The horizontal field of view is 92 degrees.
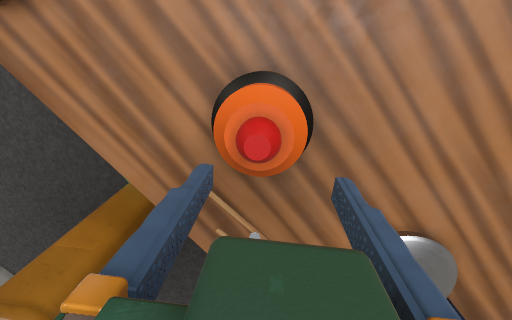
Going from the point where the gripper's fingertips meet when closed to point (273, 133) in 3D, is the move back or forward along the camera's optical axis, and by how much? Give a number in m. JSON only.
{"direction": "forward", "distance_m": 0.052}

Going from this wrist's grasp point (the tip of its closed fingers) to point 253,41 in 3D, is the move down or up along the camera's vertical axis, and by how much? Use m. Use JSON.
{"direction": "up", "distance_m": 0.163}

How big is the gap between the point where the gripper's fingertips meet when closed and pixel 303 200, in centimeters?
22.9

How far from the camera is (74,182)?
1.292 m

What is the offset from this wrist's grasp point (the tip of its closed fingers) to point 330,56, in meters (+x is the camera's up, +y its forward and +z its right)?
(0.144, 0.141, 0.082)

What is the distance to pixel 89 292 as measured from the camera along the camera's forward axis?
0.067 meters

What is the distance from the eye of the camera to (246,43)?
0.310 metres

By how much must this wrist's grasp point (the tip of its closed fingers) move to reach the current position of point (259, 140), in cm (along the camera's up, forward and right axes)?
(3.2, 4.7, -0.8)

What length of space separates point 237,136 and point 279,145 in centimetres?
4.0

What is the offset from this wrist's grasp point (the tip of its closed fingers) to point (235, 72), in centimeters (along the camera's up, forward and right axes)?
(12.9, 15.5, -3.8)

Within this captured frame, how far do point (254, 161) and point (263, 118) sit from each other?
0.136 ft

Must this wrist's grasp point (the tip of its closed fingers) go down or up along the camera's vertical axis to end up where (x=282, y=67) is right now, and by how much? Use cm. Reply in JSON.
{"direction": "up", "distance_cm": 13.3}

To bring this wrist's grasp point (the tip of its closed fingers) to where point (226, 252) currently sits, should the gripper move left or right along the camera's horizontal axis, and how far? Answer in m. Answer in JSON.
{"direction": "left", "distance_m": 0.017}

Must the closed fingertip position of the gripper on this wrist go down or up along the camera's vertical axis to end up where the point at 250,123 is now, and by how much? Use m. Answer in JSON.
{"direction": "up", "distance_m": 0.048}

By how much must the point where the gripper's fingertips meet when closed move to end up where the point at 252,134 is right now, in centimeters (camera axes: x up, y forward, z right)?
(3.7, 4.7, -1.4)

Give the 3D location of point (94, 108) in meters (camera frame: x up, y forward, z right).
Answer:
(0.074, 0.353, -0.231)

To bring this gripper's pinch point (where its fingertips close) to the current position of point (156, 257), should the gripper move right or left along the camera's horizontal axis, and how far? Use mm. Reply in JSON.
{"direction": "left", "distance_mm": 46}

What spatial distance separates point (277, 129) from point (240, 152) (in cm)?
4.0

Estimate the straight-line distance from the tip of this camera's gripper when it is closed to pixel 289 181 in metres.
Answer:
0.210

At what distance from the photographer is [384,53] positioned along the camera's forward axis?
0.303 meters
